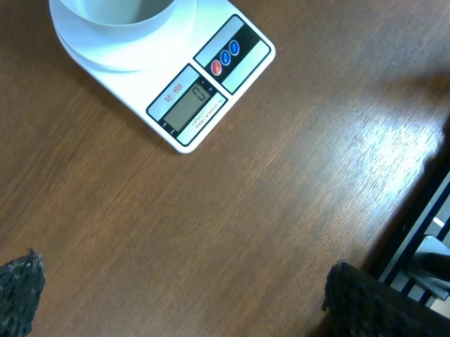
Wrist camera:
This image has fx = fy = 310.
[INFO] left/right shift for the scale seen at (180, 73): left 0.01 metres
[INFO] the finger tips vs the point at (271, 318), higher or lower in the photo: higher
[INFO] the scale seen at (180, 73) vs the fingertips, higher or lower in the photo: higher
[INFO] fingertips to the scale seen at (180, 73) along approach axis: 0.25 metres
